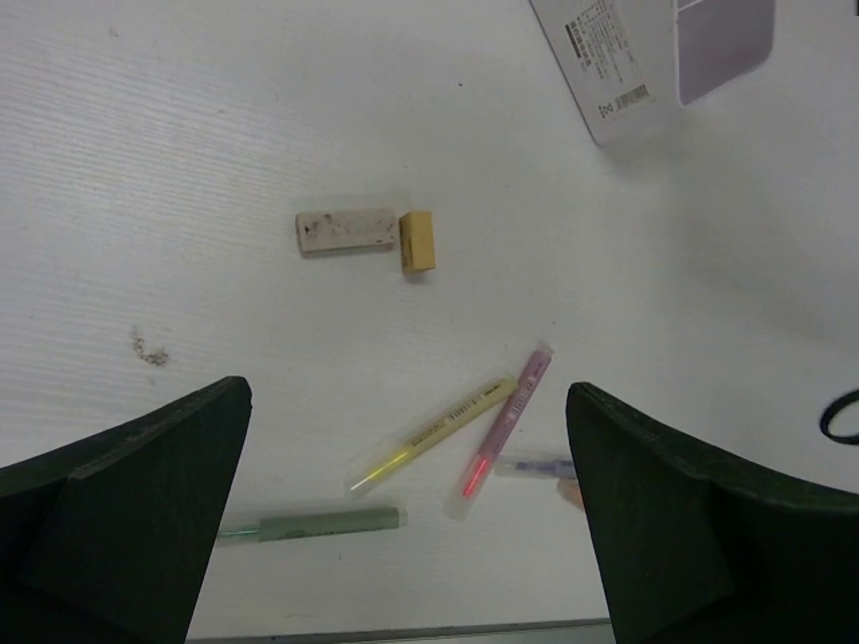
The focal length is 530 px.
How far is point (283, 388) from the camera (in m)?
0.278
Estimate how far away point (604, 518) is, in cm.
11.8
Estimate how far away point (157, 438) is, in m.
0.100
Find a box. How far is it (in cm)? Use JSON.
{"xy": [636, 59], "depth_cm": 30.8}
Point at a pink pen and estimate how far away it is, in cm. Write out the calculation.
Pixel: (475, 475)
Edges: (453, 515), (546, 347)
Apparent size = √((546 - 453)² + (515 - 347)²) = 192 px
True size ≈ 11.9 cm
Distance = focal length × true size / apparent size = 530 × 11.9 / 192 = 32.8 cm
